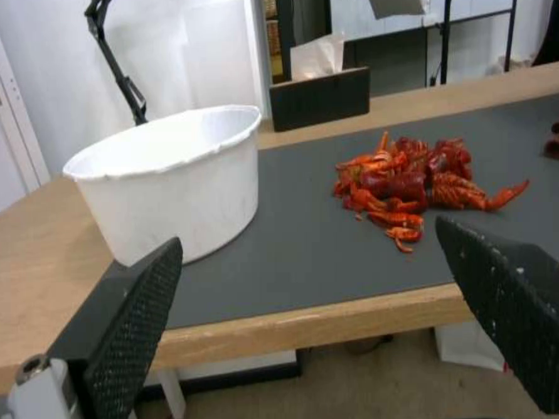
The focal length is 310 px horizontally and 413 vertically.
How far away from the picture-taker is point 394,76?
103.81 inches

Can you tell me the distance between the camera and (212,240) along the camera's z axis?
32.9cm

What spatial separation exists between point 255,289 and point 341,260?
3.36 inches

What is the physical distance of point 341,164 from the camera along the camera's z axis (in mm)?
462

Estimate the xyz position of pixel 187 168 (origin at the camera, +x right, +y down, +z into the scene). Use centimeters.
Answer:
(-8.4, -2.8, 28.0)

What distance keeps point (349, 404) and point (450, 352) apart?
0.378 m

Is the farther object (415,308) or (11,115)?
(11,115)

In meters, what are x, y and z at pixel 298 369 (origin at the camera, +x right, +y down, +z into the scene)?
(0.076, 0.459, 1.170)

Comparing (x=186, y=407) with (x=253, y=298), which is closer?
(x=253, y=298)

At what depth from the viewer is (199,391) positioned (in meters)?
1.220

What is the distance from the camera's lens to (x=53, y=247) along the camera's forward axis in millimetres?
444

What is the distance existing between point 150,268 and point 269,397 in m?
1.179

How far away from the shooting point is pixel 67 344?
0.069 meters

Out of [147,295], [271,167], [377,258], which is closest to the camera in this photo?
[147,295]

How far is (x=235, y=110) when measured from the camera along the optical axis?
17.63 inches

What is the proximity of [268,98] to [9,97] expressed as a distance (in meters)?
0.675

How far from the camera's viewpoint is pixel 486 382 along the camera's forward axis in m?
1.011

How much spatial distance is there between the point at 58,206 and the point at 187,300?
18.58 inches

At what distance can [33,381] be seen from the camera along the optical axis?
0.197ft

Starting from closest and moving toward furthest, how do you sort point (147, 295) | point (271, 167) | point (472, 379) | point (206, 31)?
point (147, 295)
point (271, 167)
point (206, 31)
point (472, 379)

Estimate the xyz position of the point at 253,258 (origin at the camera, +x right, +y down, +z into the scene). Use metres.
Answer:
(-0.027, 0.038, 0.320)

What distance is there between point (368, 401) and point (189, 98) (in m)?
0.941

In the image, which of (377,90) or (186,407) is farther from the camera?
(377,90)
